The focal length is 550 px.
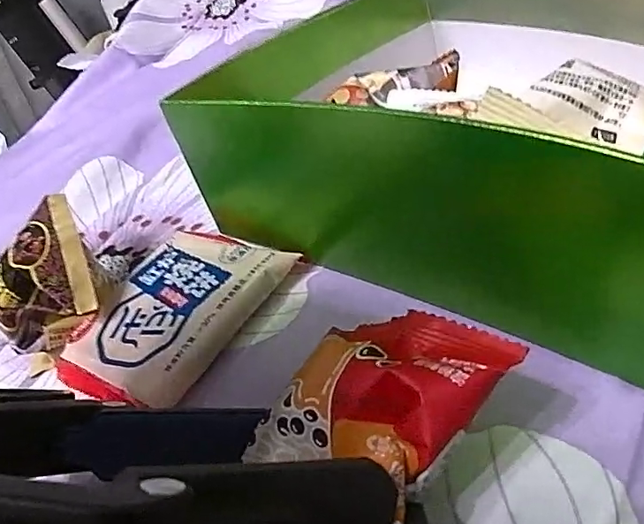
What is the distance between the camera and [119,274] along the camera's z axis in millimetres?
251

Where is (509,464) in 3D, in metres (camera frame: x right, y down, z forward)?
(0.048, 0.050, 0.125)

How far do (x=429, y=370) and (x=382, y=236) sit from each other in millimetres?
67

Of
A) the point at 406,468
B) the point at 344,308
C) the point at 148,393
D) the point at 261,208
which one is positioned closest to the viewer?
the point at 406,468

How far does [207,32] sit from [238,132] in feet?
1.49

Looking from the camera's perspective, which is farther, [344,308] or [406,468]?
[344,308]

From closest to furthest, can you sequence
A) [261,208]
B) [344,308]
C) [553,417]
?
[553,417]
[344,308]
[261,208]

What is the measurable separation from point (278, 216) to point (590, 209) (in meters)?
0.12

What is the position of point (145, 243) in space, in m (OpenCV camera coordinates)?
(-0.089, -0.012, 0.266)

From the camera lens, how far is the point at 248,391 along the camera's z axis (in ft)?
0.56

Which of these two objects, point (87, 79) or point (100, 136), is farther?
point (87, 79)

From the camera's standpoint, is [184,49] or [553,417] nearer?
[553,417]

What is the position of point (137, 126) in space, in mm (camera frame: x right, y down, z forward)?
(-134, -105, 379)

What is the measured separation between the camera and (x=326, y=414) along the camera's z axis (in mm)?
121

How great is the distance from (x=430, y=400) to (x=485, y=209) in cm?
5.5

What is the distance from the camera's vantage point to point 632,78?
0.25m

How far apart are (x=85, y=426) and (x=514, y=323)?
12.3cm

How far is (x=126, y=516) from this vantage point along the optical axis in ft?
0.20

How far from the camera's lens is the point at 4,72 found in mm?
1766

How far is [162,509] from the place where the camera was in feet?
0.21

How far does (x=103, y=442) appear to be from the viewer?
0.12 meters

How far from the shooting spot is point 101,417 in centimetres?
12.0

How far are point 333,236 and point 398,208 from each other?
3.8 centimetres
